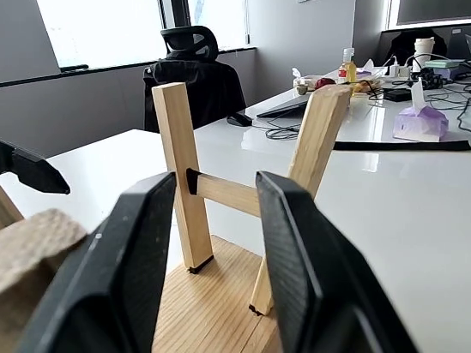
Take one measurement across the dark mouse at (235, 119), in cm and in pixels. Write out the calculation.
Actual span ≈ 9.4 cm
Endpoints: (226, 119), (251, 119)
Span in pixels = 251 - 226 = 25 px
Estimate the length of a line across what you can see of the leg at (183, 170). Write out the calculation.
Actual span ≈ 21.8 cm
Endpoints: (168, 85), (200, 267)
Span in pixels = sqrt((200 - 168)^2 + (267 - 85)^2) = 185 px
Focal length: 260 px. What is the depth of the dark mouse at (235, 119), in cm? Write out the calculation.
Depth = focal length * actual span / span in pixels = 260 * 9.4 / 25 = 97.8 cm
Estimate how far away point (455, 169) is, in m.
0.51
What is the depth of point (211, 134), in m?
0.87
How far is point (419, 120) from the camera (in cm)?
63.2
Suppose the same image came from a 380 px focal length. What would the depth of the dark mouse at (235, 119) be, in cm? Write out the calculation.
Depth = focal length * actual span / span in pixels = 380 * 9.4 / 25 = 142.9 cm
